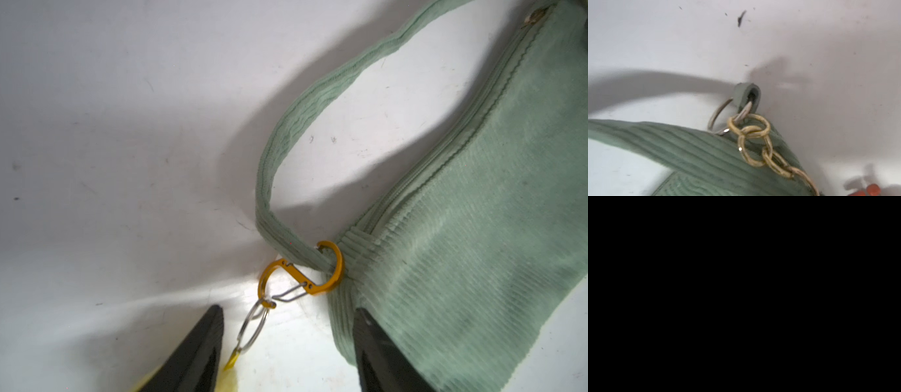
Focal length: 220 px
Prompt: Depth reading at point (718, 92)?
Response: roughly 15.4 centimeters

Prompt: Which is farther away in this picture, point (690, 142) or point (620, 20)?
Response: point (620, 20)

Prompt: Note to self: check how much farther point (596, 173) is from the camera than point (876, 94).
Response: roughly 2.2 centimeters

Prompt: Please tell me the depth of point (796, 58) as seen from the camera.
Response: roughly 14.8 centimeters

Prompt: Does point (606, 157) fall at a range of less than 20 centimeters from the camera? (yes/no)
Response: yes

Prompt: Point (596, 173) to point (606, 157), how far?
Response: roughly 1.1 centimeters

